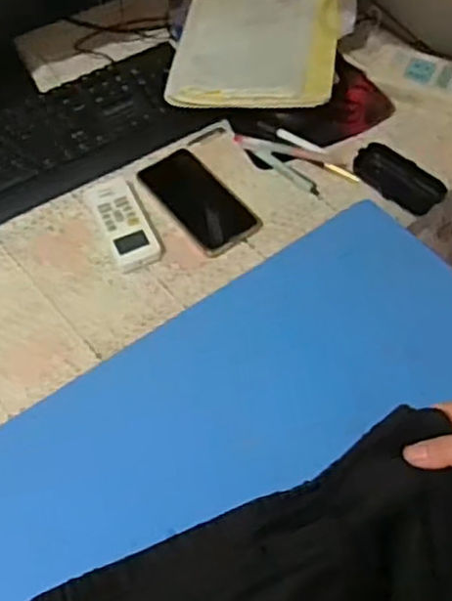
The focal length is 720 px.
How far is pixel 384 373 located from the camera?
0.73 metres

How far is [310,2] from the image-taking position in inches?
40.53

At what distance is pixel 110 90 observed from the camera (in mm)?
964

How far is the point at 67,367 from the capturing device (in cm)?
76.0

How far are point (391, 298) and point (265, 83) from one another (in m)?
0.34

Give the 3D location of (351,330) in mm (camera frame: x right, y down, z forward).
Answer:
(132, 32, 751)

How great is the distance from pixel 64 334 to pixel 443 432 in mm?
445

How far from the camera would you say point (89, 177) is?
0.91 m

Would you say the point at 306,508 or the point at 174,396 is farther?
the point at 174,396

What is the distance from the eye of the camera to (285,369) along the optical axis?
0.76m

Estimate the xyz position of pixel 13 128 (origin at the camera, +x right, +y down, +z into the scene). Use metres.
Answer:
(-0.272, -0.220, 0.932)

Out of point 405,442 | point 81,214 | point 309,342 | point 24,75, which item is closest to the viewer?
point 405,442

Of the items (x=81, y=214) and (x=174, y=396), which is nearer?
(x=174, y=396)

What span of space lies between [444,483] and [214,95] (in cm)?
57.7

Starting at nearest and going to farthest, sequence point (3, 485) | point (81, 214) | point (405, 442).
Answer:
point (405, 442), point (3, 485), point (81, 214)

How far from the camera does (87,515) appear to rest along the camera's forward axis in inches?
27.63

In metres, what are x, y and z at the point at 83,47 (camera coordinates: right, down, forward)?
(-0.209, -0.371, 1.074)

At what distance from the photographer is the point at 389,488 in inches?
19.05

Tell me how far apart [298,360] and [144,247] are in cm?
22.0

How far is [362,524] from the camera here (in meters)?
0.49

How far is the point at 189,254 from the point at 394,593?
0.45m

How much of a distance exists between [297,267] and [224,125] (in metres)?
0.25

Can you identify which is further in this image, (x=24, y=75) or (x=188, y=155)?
(x=24, y=75)
